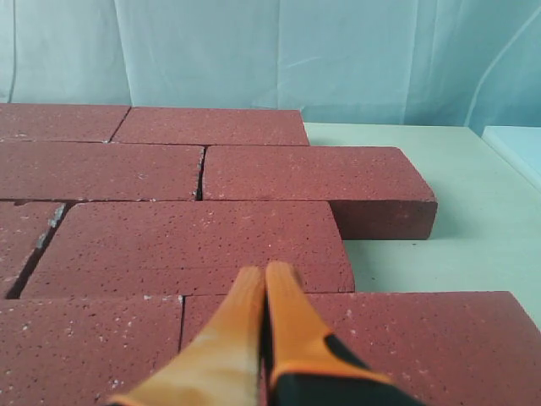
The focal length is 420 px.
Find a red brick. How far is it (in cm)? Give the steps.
Location: (147, 124)
Edge pixels: (122, 125), (304, 128)
Apparent size = √((304 − 122)² + (128 − 125)²) = 182 px
Real size ≈ 23.1 cm
Depth = focal length × real size / apparent size = 420 × 23.1 / 182 = 53.3 cm
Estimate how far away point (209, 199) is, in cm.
39.7
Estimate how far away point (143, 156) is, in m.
0.462
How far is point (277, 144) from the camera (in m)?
0.502
